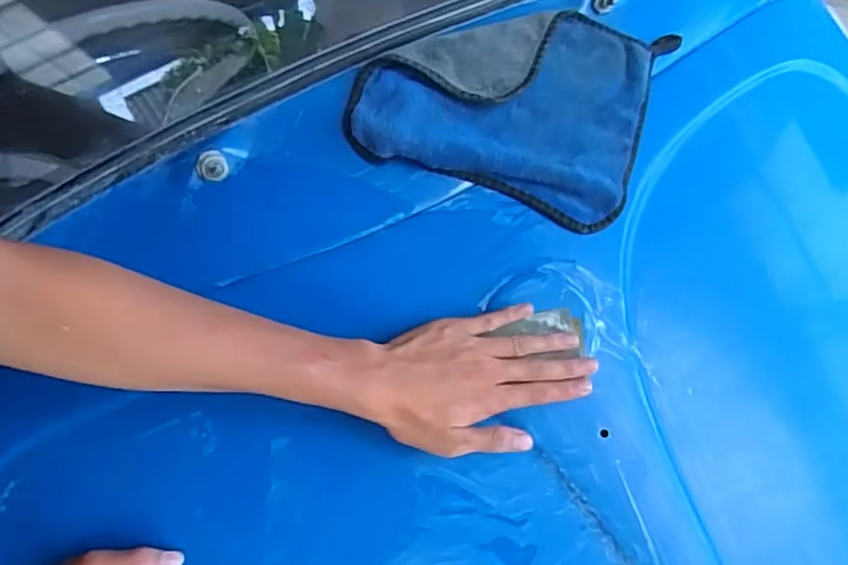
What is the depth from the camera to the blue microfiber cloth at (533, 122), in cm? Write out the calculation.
Opposite edges: (358, 73), (633, 167)
Real size across the view ≈ 26.0 cm
Apparent size = √((633 − 358)² + (167 − 73)²) = 291 px
Focal length ≈ 620 px
Distance from the camera = focal length × real size ÷ apparent size = 620 × 26.0 ÷ 291 = 55.4 cm
